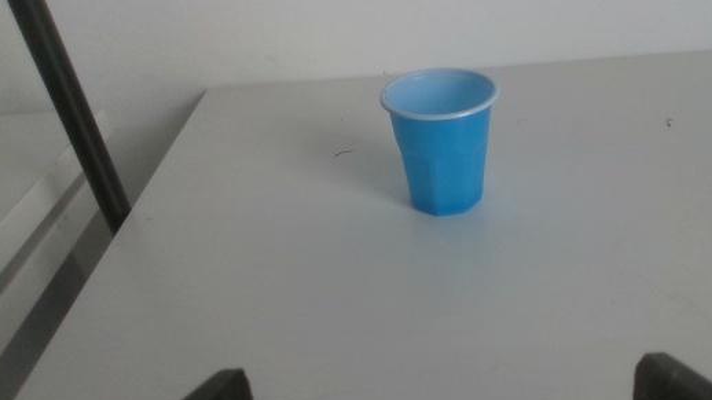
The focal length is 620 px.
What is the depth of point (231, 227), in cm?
41.7
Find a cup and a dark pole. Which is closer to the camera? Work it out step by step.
Cup: pixel (441, 142), depth ≈ 36.4 cm
Dark pole: pixel (72, 116), depth ≈ 40.2 cm
Comparison: 36.4 < 40.2
Closer: cup
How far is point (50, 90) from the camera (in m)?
0.39
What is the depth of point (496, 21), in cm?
59.2
